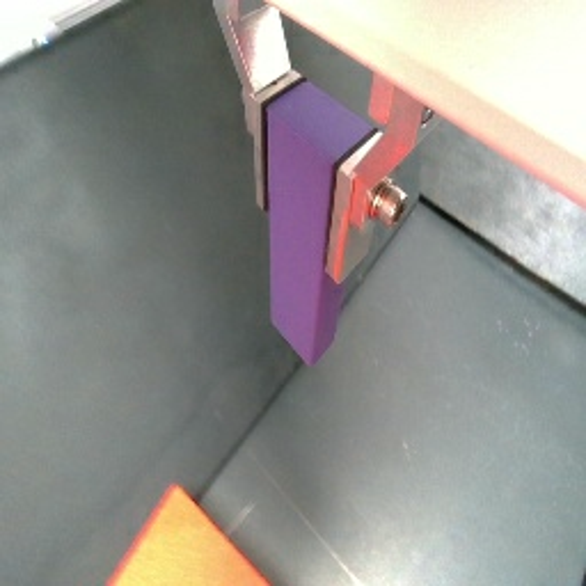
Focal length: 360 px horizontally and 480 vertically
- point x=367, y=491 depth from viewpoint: 10 inches
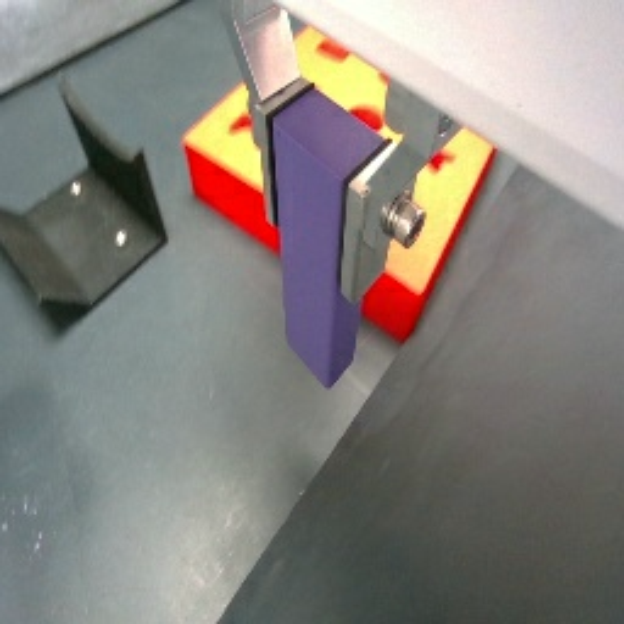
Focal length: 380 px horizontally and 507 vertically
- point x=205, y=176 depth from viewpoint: 14 inches
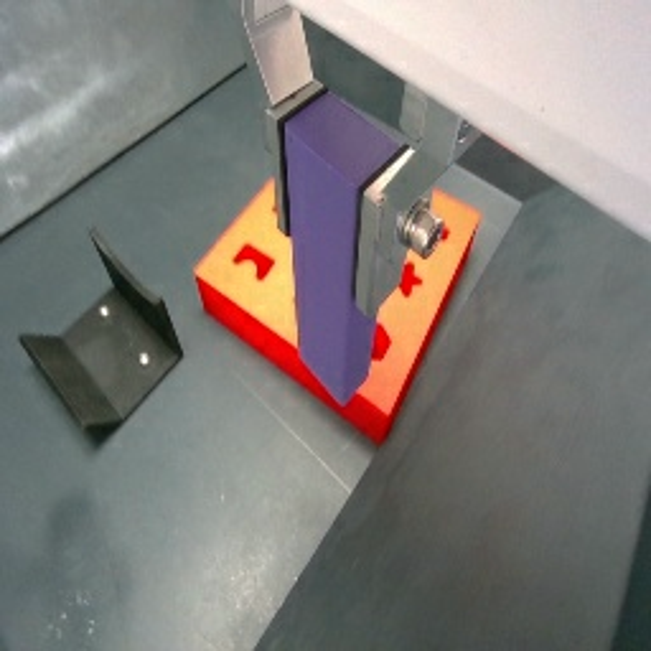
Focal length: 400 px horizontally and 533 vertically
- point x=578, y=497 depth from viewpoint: 8 inches
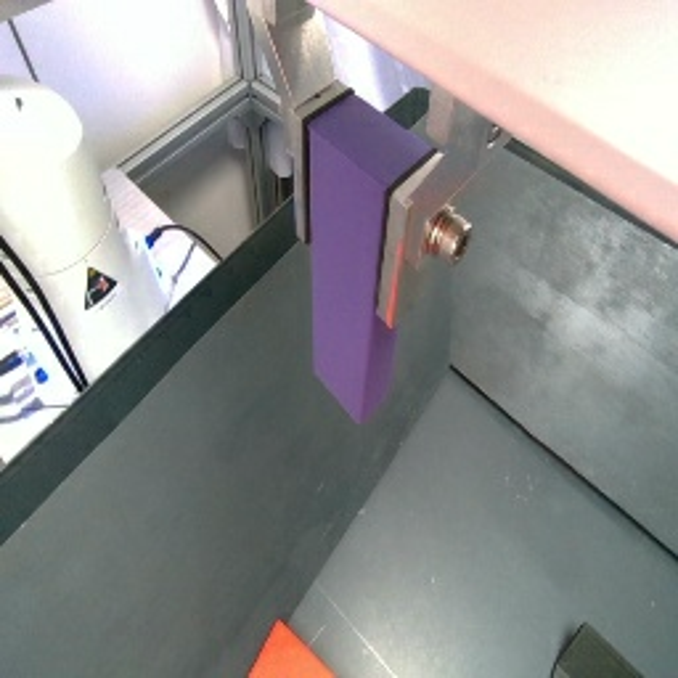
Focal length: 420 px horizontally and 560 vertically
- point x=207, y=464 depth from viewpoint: 13 inches
